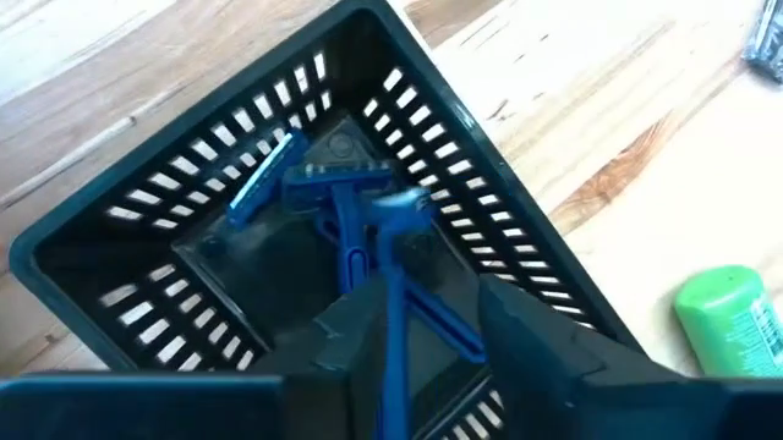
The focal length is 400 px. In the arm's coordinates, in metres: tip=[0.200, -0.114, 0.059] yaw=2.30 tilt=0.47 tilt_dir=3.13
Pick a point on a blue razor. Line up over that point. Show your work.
Blue razor: pixel (361, 245)
Spot straight below the gripper: (396, 278)
Gap right in the picture ≈ -0.013 m
Gap up in the picture ≈ 0.011 m
Picture right, in the arm's axes = (cos(yaw), sin(yaw)) = (cos(2.30), sin(2.30)) = (-0.666, 0.746)
Picture up, in the arm's axes = (-sin(yaw), cos(yaw)) = (-0.746, -0.666)
Move = gap right × picture right + gap up × picture up = -0.013 × (-0.666, 0.746) + 0.011 × (-0.746, -0.666) = (0.000, -0.017) m
New position = tip + move = (0.200, -0.114) + (0.000, -0.017) = (0.200, -0.131) m
Distance to move = √(0.000² + (-0.017)²) = 0.017 m
Lined up before the move (within 0.02 m)? 0.017 < 0.02, so yes
